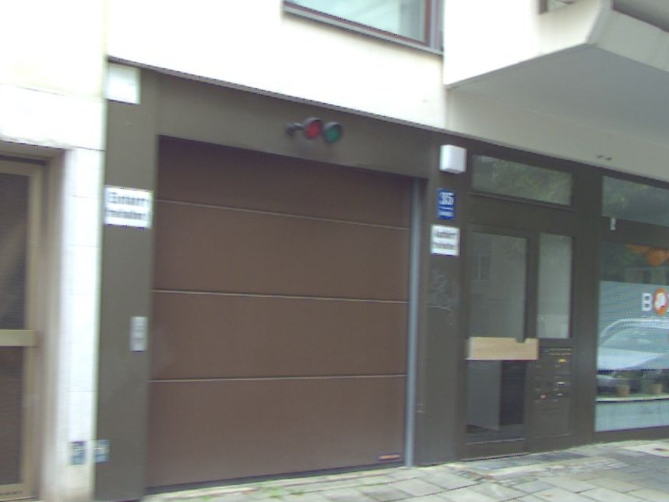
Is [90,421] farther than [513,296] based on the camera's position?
No

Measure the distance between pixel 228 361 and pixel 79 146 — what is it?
1954 millimetres

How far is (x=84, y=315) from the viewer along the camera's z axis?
4.69 m

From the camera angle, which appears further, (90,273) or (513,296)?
(513,296)

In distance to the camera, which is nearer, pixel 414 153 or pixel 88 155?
pixel 88 155

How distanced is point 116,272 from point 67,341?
56cm

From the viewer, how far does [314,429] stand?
6.21 metres

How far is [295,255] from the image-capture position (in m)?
6.18

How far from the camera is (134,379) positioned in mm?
4984

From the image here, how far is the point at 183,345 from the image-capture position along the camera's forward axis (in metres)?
5.46

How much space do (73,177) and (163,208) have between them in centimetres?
84

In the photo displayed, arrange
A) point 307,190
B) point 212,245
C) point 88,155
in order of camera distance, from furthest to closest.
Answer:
point 307,190
point 212,245
point 88,155

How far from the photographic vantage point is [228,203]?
5.78 meters

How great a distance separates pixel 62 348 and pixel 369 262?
295 cm

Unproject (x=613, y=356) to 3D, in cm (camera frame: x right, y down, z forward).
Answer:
(298, 112, 875)

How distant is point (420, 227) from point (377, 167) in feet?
2.14

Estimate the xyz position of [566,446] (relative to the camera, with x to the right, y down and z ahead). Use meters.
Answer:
(2.27, 1.88, 7.91)

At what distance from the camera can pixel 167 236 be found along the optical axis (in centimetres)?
542

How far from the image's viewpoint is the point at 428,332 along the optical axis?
682 centimetres

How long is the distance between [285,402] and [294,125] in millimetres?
2096

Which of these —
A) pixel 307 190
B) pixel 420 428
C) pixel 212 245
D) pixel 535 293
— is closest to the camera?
pixel 212 245

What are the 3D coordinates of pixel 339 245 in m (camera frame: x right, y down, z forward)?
(0.03, -0.05, 6.47)

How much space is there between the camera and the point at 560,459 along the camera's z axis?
23.7 ft
